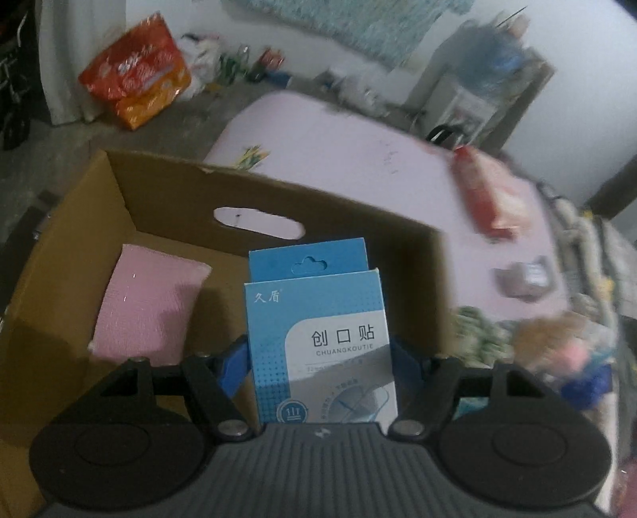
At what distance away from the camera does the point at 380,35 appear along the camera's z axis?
1.12 meters

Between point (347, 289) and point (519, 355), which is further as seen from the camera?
point (519, 355)

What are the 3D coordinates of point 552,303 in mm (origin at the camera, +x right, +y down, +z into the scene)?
(402, 54, 402)

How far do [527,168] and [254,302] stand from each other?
2.19 meters

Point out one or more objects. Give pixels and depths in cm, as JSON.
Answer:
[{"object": "blue box", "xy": [319, 342], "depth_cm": 12.2}, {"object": "open cardboard box", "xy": [278, 199], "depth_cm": 21.5}]

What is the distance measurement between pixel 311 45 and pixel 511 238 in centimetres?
141.6

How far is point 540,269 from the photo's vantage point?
35.6 centimetres

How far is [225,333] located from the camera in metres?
0.25

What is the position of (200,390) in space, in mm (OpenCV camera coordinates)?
(-35, 34, 75)

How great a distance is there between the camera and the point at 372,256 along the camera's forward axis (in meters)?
0.26

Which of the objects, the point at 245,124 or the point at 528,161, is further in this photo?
the point at 528,161

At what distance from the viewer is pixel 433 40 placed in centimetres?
109.9

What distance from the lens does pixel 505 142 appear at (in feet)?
4.52

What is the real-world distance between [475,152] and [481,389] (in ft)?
1.68

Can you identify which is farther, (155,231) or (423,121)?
(423,121)

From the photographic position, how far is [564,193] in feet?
5.61

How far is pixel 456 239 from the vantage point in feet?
1.31

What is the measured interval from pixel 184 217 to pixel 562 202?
751 mm
